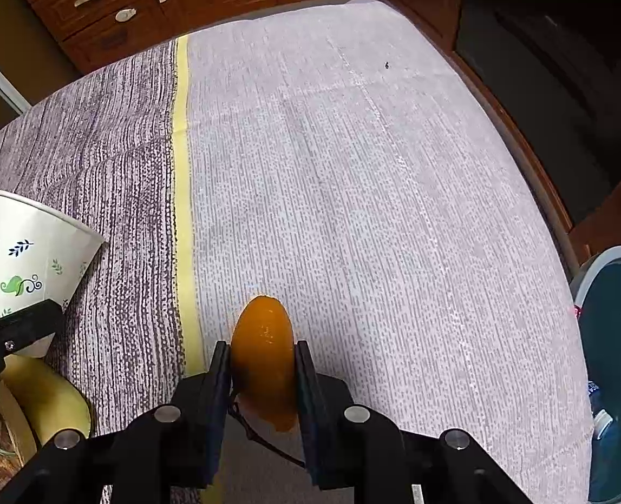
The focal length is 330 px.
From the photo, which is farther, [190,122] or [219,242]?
[190,122]

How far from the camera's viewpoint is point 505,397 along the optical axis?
0.425 ft

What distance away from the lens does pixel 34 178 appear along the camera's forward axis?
0.214 meters

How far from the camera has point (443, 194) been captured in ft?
0.570

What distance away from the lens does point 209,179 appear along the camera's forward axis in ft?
0.626

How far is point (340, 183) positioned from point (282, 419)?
0.124 m

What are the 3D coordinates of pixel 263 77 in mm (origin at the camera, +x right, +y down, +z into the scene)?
(-31, -132, 226)

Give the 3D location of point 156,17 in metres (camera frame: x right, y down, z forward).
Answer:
(-0.526, -0.895, 0.914)

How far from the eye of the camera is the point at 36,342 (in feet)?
0.432

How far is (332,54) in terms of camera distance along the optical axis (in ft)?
0.760

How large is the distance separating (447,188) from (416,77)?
3.96 inches

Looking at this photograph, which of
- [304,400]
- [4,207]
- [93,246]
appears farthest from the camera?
[93,246]

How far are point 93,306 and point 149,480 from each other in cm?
14.9

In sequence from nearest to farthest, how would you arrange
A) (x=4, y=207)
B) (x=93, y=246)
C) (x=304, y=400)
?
(x=304, y=400), (x=4, y=207), (x=93, y=246)

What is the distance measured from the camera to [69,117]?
24.3cm

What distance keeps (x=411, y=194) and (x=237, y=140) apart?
111 millimetres

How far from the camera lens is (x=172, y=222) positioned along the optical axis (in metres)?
0.181

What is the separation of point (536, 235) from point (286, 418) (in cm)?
16.4

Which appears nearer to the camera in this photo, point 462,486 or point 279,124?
point 462,486

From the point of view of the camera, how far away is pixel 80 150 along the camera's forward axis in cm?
21.8

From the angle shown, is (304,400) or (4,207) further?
(4,207)

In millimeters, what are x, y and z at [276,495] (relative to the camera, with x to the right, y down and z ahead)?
(-11, 109, 121)

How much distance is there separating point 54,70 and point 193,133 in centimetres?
125.5
